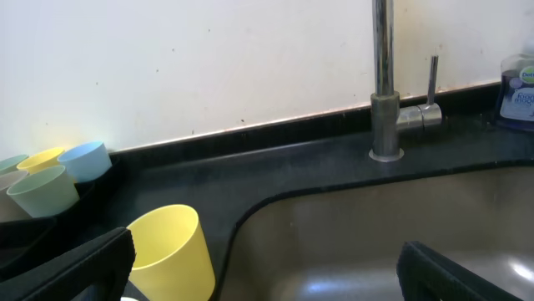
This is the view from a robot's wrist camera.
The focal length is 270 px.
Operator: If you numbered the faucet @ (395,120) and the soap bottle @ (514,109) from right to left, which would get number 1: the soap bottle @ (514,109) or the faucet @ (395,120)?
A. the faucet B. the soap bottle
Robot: B
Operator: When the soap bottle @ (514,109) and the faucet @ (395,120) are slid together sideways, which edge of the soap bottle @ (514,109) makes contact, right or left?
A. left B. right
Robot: A
